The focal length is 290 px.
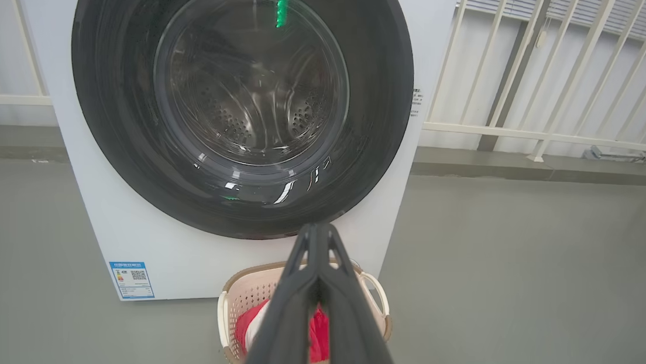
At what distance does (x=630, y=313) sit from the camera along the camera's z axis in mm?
737

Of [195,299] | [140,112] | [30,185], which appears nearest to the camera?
[140,112]

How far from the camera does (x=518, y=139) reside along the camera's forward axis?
166.2 cm

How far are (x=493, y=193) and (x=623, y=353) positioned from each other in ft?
2.620

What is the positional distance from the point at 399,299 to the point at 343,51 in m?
0.581

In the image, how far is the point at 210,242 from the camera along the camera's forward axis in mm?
552

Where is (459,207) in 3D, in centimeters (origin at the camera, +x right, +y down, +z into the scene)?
(55.6, 10.8, 117.0)

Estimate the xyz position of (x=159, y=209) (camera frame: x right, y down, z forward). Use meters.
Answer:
(-0.275, 0.047, 0.473)

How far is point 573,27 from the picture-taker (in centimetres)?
135.7

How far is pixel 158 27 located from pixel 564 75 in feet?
6.126

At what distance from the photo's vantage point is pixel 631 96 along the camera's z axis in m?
1.559

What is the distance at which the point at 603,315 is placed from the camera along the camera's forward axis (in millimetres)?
723

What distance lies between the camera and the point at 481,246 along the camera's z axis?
94.5cm

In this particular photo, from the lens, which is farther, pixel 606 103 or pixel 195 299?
pixel 606 103

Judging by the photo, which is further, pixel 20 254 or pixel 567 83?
pixel 567 83

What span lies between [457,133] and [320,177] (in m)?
1.418

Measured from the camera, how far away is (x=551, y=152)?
1691mm

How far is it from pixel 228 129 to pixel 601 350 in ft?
3.100

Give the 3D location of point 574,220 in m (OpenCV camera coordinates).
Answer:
(1.037, 0.159, 1.162)

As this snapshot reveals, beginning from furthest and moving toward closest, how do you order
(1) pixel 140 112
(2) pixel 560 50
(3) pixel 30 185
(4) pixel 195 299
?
(2) pixel 560 50, (3) pixel 30 185, (4) pixel 195 299, (1) pixel 140 112

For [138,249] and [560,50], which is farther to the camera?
[560,50]

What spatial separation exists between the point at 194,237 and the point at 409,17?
20.73 inches

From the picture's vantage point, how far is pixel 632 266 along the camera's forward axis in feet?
3.053
